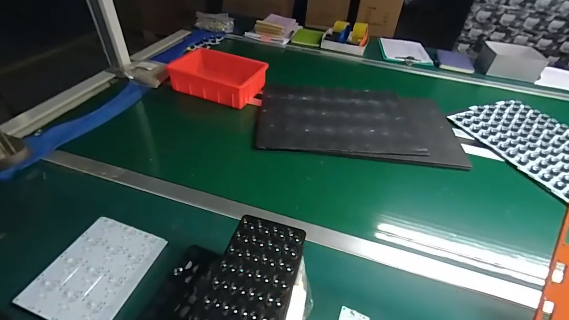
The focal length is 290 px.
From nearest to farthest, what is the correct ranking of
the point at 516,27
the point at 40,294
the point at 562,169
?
the point at 40,294
the point at 562,169
the point at 516,27

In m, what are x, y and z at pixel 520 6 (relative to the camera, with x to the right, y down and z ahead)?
(1.600, -1.037, 1.942)

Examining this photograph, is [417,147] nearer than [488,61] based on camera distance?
Yes

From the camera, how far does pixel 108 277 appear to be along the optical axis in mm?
489

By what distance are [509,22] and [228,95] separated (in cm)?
221.9

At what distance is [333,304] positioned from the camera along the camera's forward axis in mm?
512

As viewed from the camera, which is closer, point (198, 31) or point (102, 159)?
point (102, 159)

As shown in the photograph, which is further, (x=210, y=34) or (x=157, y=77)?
(x=210, y=34)

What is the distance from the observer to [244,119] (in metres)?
0.945

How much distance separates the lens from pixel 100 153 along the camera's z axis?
866mm

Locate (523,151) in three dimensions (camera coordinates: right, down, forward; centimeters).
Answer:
(68.2, -2.5, 81.6)

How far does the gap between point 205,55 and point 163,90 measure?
20.5 cm

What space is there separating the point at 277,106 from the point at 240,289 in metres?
0.649

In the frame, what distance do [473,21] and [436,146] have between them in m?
1.861

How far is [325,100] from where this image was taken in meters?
0.978

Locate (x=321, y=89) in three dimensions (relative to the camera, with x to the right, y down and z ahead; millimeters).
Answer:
(135, -255, 1039)

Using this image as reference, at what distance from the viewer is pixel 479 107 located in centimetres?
99.9

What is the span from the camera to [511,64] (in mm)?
1274

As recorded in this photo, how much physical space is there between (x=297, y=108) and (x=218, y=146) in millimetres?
323

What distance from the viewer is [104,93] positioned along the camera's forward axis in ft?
3.369

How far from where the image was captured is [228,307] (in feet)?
1.115

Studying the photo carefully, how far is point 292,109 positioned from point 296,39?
0.635 meters

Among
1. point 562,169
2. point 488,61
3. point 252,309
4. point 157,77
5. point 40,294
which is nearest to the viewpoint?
point 252,309
